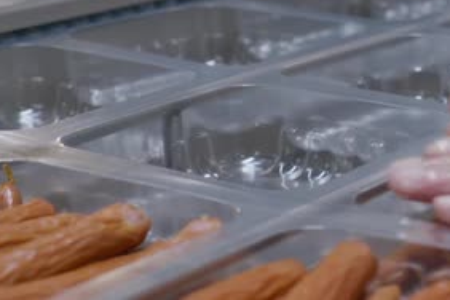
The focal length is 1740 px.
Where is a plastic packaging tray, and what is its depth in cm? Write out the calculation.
Location: (264, 136)
Opposite edges: (63, 139), (439, 133)
Size in pixels = √((439 - 63)² + (139 - 133)²) = 376 px
Real size ≈ 22.0 cm
Distance = focal length · real size / size in pixels = 1740 · 22.0 / 376 = 101.8 cm
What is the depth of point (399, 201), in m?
0.849
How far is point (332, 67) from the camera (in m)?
1.127
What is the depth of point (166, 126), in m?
1.012
